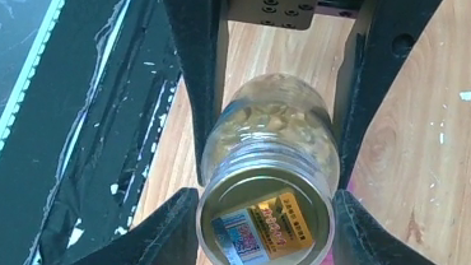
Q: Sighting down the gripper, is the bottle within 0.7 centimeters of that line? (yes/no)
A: no
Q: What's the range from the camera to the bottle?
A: approximately 13.8 centimeters
